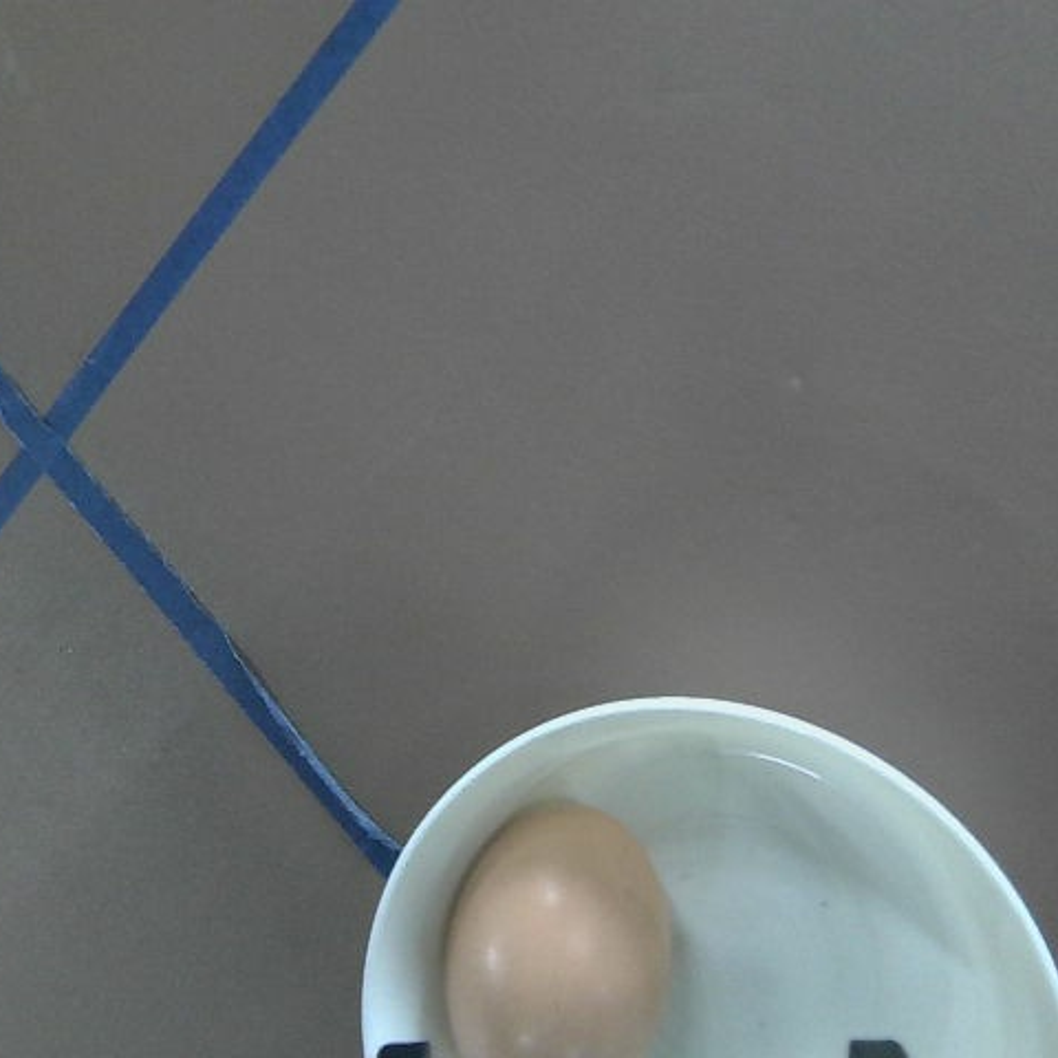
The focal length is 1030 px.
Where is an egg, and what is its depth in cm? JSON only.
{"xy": [554, 937], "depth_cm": 18.7}
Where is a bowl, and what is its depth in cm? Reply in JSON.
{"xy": [898, 816], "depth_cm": 20.3}
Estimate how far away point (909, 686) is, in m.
0.208
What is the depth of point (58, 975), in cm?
27.2
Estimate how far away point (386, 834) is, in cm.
24.3
